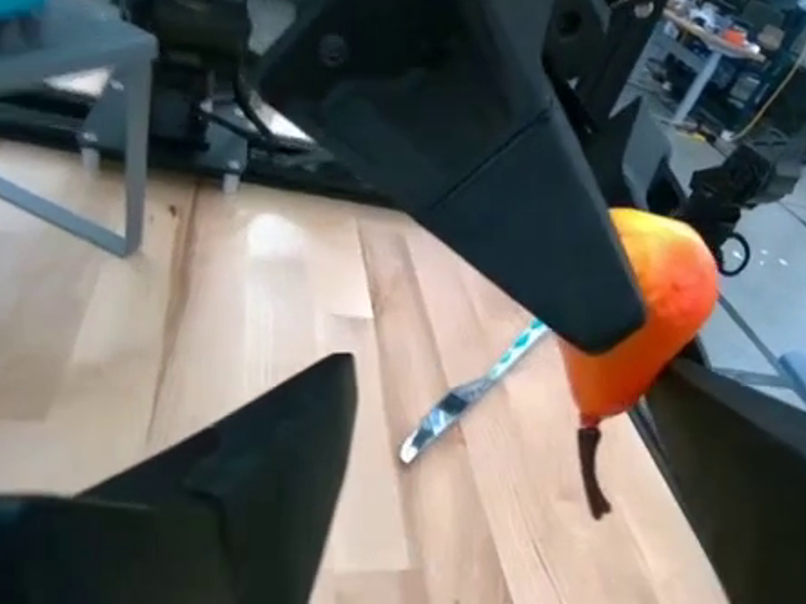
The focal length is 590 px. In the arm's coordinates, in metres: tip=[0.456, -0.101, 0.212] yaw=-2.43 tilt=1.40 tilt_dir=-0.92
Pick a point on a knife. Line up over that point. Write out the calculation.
Knife: at (447, 412)
Where the gripper would land: (509, 384)
Gap right in the image: about 0.051 m (measured in the arm's xy plane; from this camera angle, the point appears left of the landing spot)
Gap up in the image: about 0.207 m (measured in the arm's xy plane; from this camera angle, the point appears below the landing spot)
Image right, in the arm's axes = (cos(yaw), sin(yaw)) = (cos(-2.43), sin(-2.43)) = (-0.757, -0.653)
Image up, in the arm's axes = (-sin(yaw), cos(yaw)) = (0.653, -0.757)
Move = gap right * image right + gap up * image up = 0.051 * (-0.757, -0.653) + 0.207 * (0.653, -0.757) = (0.097, -0.190) m
Goal = tip + move = (0.456, -0.101) + (0.097, -0.190) = (0.553, -0.291) m
Length of the move = sqrt(0.097^2 + (-0.190)^2) = 0.213 m
Lined up to begin with (within 0.02 m)? 0.213 >= 0.02, so no
